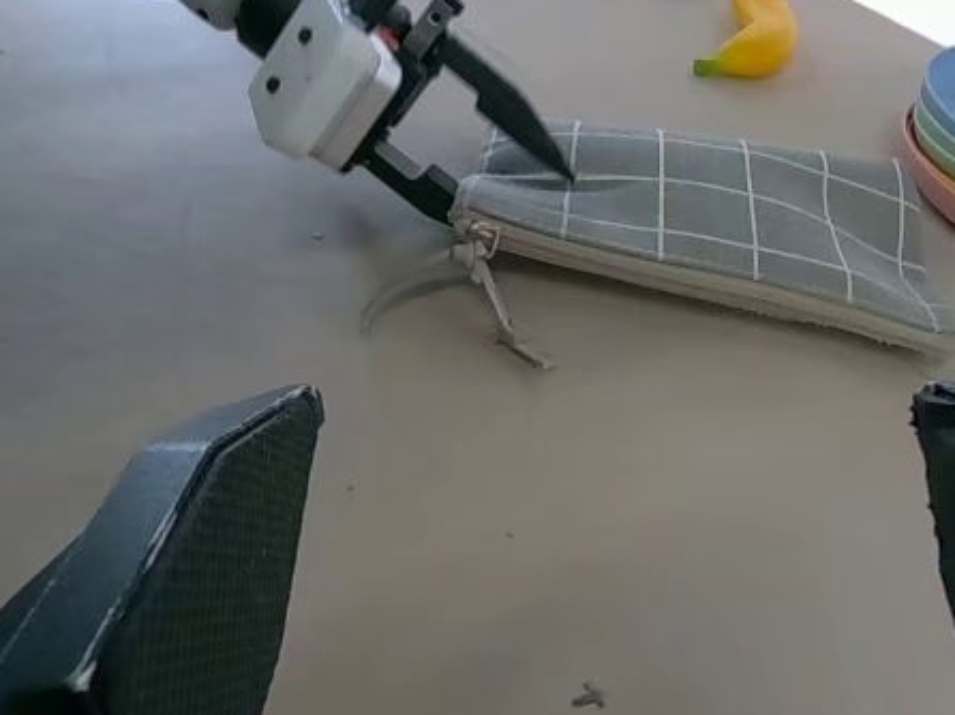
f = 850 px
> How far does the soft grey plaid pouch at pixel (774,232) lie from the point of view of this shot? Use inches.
14.7
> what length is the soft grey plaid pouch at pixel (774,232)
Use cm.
21.5
